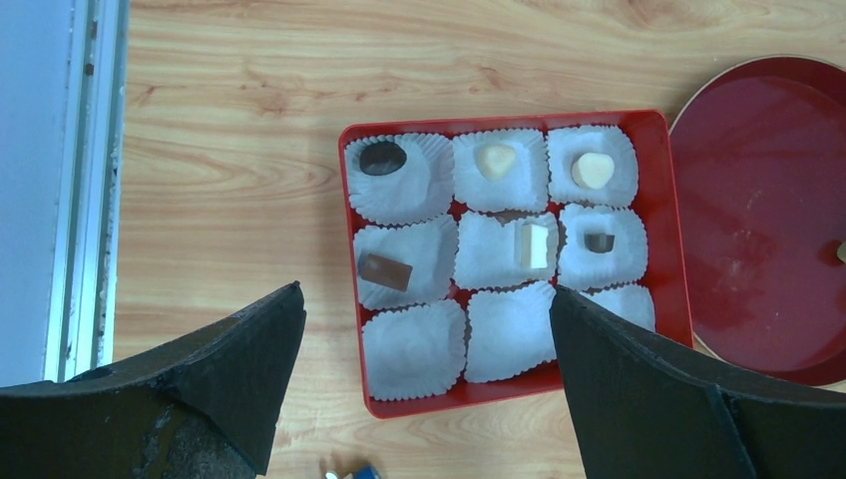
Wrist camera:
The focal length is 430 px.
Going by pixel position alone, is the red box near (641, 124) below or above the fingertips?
Above.
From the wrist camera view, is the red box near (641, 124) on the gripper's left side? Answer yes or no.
No.
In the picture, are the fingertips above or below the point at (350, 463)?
Above.
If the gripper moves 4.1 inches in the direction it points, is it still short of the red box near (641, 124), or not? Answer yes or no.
Yes.
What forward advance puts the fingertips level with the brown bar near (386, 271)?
4.4 inches.
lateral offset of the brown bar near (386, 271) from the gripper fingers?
1.3 inches left.
